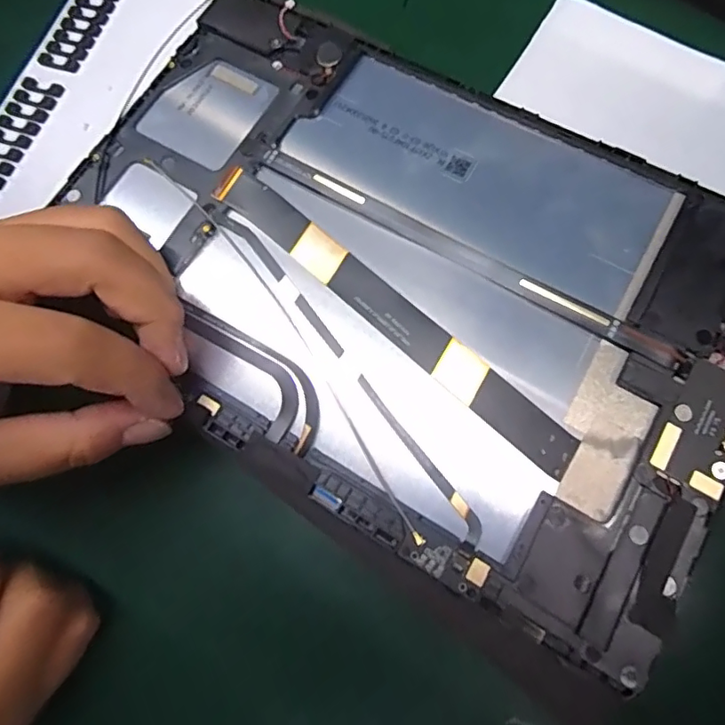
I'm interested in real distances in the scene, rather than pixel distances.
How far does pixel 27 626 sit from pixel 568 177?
21.4cm

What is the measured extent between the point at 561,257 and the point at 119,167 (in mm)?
164

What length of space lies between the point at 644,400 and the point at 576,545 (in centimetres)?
4.6

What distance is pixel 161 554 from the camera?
235 millimetres

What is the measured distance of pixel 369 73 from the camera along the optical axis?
0.20 m

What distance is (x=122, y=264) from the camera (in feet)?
0.50

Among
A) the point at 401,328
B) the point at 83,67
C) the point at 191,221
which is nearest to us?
the point at 401,328

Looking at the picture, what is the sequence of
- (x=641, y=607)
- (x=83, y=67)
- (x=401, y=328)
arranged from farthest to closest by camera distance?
1. (x=83, y=67)
2. (x=401, y=328)
3. (x=641, y=607)

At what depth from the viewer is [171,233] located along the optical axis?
0.20 meters

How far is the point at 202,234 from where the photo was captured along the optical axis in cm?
19.3

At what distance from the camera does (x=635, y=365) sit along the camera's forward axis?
152 mm

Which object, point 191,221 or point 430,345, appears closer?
point 430,345

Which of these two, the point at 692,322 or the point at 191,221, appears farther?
the point at 191,221

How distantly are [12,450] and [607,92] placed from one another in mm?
237

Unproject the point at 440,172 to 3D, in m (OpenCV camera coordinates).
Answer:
(0.028, -0.068, 0.182)

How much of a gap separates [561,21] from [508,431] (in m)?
0.18

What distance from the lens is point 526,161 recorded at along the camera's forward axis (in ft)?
0.58

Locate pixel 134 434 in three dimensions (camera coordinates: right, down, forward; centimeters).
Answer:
(-6.5, 2.0, 17.2)

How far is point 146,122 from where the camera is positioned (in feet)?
0.69

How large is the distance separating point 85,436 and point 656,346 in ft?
0.55

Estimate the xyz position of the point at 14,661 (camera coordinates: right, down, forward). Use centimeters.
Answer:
(-9.4, 8.1, 17.3)

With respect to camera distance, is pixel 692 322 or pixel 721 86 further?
pixel 721 86

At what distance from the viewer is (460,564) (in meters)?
0.15
